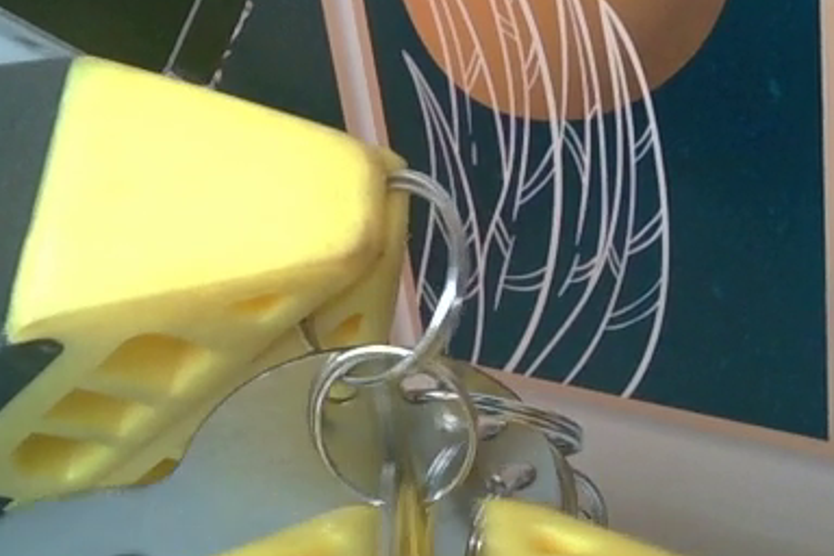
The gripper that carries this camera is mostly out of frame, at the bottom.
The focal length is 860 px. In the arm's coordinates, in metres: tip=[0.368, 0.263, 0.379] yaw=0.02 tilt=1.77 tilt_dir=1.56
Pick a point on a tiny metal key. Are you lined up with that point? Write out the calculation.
Tiny metal key: at (411, 524)
Spot straight below the gripper: (435, 549)
Offset right in the picture ≈ -0.001 m
Offset up in the picture ≈ -0.004 m
Picture right, in the arm's axes = (cos(yaw), sin(yaw)) = (cos(0.02), sin(0.02)) = (1.000, 0.020)
Picture up, in the arm's axes = (-sin(yaw), cos(yaw)) = (-0.020, 1.000)
Move = offset right · picture right + offset up · picture up = -0.001 · (1.000, 0.020) + (-0.004) · (-0.020, 1.000) = (-0.001, -0.004) m
New position = tip + move = (0.368, 0.263) + (-0.001, -0.004) = (0.367, 0.259) m
Distance to move = √((-0.001)² + (-0.004)²) = 0.004 m
Lined up (within 0.02 m)? 0.004 < 0.02, so yes
